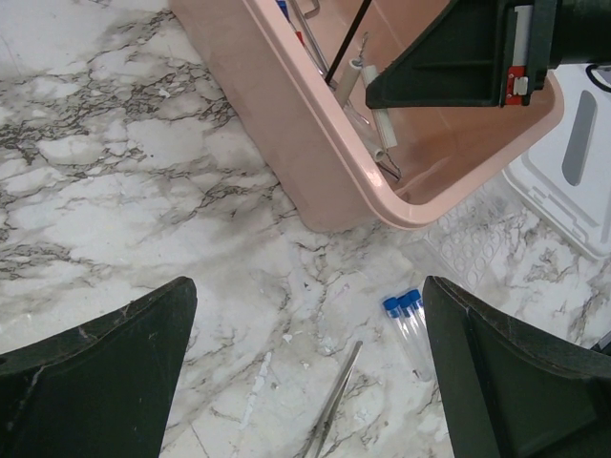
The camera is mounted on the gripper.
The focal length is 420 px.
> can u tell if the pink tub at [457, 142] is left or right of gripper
Right
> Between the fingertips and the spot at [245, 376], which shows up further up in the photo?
The fingertips
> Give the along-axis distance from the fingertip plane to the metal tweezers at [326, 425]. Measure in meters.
0.015m
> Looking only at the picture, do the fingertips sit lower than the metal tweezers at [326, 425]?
No
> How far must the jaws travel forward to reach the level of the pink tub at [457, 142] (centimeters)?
24.0cm
